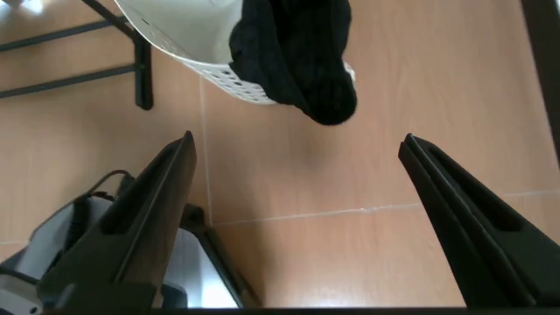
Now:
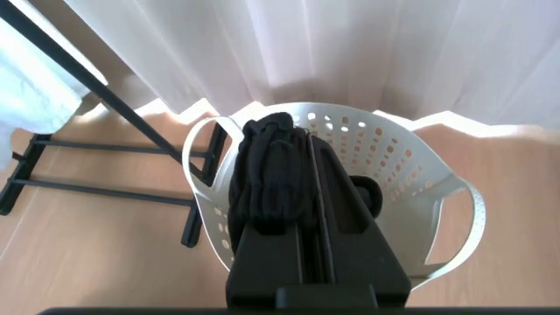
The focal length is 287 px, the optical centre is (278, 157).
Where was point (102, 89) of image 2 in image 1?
out of view
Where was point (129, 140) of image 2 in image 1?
[45, 29]
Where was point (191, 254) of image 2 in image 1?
[150, 116]
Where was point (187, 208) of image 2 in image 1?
[132, 73]
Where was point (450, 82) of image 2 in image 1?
out of view
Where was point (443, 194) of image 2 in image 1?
out of view
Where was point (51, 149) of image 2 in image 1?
out of view
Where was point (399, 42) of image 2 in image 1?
out of view
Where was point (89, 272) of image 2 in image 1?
[57, 163]
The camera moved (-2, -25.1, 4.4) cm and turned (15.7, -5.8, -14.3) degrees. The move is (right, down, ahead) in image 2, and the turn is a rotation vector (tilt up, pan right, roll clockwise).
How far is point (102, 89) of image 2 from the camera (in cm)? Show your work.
In image 1: out of view, so can't triangulate
Estimated depth ≈ 49.9 cm
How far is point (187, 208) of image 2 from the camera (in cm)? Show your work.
In image 1: (132, 73)
Lens distortion: small
With the camera's turn undone = (132, 73) rotated by (-15.7, 5.8, 14.3) degrees = (187, 128)
Parallax in y = 128 − 208 = -80 px
Pixels from centre = 128 − 157 = -29 px
Depth = (focal length × move down − pixels from centre × move ahead) / parallax = (287 × (-25.1) − (-29) × 4.4) / (-80) = (-7203.7 − (-127.6)) / (-80) = -7076.1 / (-80) = 88.5 cm
